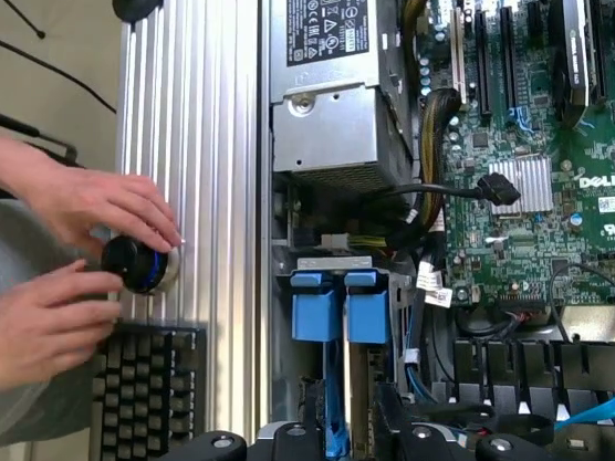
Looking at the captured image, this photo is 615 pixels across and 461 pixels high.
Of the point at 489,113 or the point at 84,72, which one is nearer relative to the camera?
the point at 489,113

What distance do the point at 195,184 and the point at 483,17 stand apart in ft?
1.07

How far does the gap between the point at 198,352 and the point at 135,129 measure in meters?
0.27

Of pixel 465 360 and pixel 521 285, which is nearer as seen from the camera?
pixel 465 360

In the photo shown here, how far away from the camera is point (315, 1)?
26.2 centimetres

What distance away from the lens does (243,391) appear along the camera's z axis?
1.423 feet

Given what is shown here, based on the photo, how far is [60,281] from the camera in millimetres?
388

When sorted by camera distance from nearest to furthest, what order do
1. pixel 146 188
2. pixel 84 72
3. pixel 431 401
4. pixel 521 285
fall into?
pixel 431 401
pixel 521 285
pixel 146 188
pixel 84 72

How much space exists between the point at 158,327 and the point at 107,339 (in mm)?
58

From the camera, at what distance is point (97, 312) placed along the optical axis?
1.299ft

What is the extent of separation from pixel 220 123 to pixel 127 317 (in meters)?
0.24

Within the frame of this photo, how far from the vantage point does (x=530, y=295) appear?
13.15 inches

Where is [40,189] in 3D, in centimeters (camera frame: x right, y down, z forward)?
(-25.9, -4.0, 42.3)

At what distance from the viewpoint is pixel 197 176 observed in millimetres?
484

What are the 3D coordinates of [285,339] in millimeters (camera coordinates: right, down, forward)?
(-13, 67, 266)

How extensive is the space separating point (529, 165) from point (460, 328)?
0.14 m

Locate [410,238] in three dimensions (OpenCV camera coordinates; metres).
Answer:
(0.073, 0.006, 0.307)

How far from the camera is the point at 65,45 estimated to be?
178.2 cm

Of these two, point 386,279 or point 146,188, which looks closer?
point 386,279

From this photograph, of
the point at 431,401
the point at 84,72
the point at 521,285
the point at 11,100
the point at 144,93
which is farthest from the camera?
the point at 11,100

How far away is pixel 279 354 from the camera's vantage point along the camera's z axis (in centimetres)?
25.8

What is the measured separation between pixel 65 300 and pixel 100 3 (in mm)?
1776

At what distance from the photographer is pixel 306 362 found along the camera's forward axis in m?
0.30
